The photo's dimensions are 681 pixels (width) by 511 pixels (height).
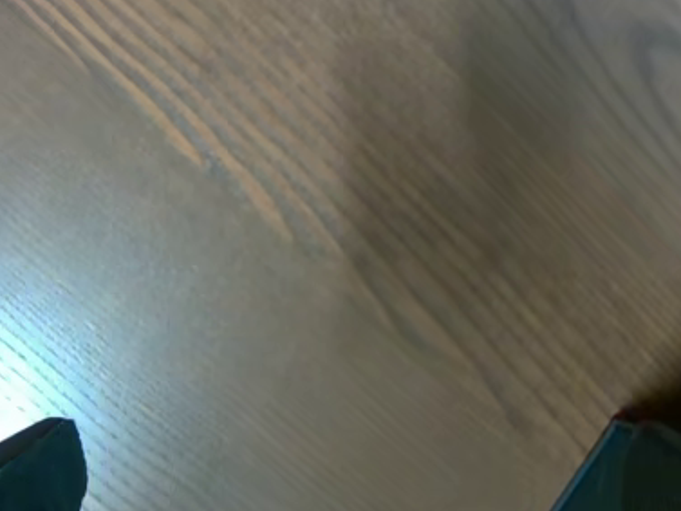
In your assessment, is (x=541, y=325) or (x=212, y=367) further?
(x=541, y=325)

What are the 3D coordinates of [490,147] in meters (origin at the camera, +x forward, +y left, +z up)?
(0.348, -0.089, 0.065)

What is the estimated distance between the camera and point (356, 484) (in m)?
0.324

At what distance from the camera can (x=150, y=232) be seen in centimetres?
30.4

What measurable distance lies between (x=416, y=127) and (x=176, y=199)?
14.1 centimetres

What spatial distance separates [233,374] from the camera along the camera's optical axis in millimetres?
311

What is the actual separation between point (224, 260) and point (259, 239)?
21 millimetres

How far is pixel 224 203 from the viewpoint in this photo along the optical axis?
0.313 meters

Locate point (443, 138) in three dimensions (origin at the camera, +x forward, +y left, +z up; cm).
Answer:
(34.2, -6.0, 6.9)

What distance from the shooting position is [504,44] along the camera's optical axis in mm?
353

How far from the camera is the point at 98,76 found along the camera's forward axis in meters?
0.300

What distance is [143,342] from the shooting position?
11.88 inches

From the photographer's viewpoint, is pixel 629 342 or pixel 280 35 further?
pixel 629 342

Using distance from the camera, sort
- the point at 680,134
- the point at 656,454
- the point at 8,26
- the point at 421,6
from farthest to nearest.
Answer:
the point at 680,134 → the point at 421,6 → the point at 8,26 → the point at 656,454

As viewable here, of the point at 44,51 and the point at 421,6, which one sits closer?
the point at 44,51

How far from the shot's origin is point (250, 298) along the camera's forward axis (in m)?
0.314

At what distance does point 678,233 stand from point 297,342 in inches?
10.12

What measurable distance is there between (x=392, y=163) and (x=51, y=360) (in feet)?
0.677

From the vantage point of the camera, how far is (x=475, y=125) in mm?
347

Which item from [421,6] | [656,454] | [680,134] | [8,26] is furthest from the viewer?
[680,134]

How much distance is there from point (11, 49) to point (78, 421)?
0.188 meters

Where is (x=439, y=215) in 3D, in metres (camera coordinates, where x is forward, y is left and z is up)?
(0.340, -0.057, 0.023)

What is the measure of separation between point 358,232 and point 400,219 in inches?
1.01
